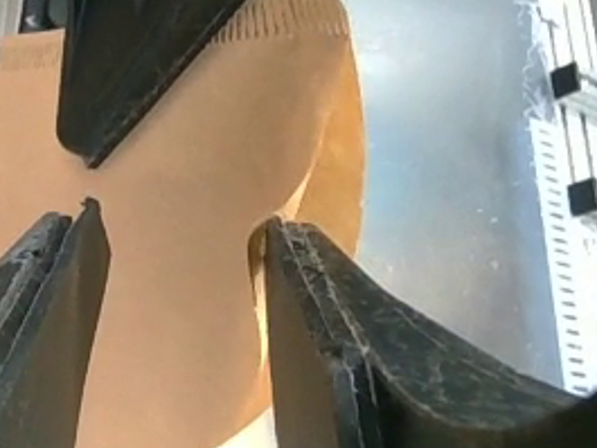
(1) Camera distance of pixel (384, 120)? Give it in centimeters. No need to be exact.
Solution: 67
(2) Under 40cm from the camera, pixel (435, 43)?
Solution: No.
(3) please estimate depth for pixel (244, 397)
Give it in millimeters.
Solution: 157
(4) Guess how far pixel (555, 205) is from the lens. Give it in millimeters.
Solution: 778
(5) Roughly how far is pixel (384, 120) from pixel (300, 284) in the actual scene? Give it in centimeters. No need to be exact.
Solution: 57
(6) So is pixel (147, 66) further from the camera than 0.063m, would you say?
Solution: Yes.
